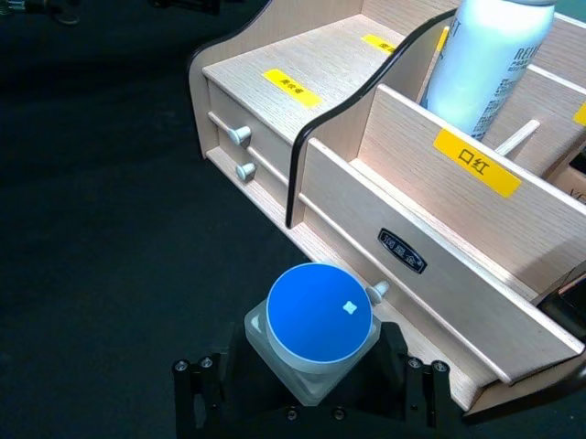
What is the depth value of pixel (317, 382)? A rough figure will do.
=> 7 inches.
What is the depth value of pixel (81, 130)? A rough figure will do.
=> 13 inches.
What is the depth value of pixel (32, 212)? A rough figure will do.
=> 11 inches.
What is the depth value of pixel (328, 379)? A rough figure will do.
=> 7 inches.
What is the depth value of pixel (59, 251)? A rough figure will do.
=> 10 inches.
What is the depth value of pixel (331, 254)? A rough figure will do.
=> 10 inches.
